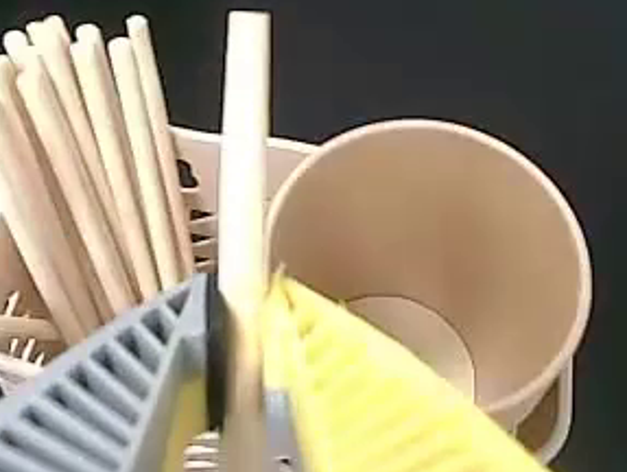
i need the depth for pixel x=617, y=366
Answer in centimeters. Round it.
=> 42 cm
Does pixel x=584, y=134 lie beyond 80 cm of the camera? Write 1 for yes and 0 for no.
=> 0
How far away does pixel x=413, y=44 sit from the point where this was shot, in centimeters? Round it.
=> 49 cm
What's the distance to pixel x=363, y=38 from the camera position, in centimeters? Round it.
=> 49 cm
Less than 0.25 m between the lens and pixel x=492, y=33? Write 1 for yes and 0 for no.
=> 0
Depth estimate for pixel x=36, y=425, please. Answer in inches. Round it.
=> 4 in
